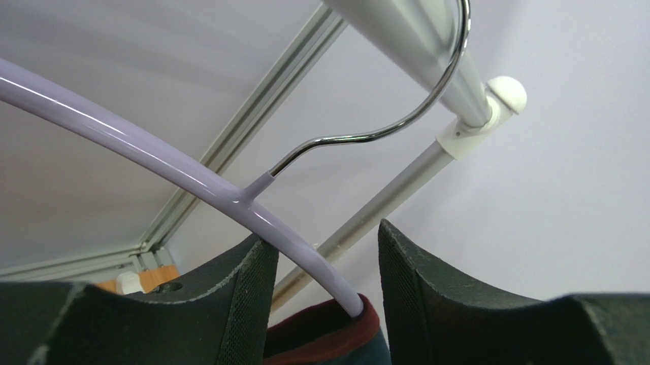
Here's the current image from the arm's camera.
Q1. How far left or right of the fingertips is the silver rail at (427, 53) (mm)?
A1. That's 27 mm to the right.

